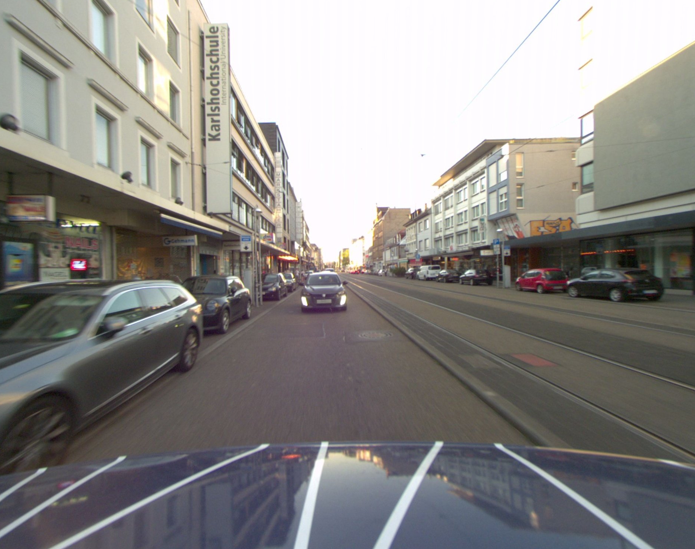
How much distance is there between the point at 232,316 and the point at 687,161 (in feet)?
68.5

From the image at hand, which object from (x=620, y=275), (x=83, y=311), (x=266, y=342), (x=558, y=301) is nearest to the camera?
(x=83, y=311)

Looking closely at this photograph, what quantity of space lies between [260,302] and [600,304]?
49.3ft

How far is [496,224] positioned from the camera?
118 ft

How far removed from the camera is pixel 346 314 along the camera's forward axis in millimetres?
12437

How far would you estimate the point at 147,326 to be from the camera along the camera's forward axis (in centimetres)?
415

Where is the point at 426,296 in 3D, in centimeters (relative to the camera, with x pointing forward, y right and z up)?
(1828, 410, -118)

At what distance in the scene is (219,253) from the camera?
19.7 meters

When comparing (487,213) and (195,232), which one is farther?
(487,213)

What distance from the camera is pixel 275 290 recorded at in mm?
17314

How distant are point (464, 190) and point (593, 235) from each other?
24088 millimetres

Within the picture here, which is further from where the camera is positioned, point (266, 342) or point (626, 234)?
point (626, 234)

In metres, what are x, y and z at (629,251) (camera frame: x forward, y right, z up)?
(20.05, 15.61, 1.31)

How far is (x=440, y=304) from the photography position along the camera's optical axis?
47.4 feet

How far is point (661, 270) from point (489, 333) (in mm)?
16426

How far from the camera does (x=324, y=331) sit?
29.9 feet

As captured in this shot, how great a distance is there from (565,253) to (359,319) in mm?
24556

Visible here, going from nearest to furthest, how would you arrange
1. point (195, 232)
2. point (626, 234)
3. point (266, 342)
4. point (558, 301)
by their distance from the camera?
point (266, 342) < point (195, 232) < point (558, 301) < point (626, 234)

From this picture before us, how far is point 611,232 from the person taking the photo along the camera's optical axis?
18.7 meters

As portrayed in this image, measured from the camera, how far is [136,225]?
393 inches

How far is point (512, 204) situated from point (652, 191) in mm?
13534

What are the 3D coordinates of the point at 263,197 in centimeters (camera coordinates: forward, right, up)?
(3360, -869, 775)

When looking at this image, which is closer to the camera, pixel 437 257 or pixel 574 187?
pixel 574 187
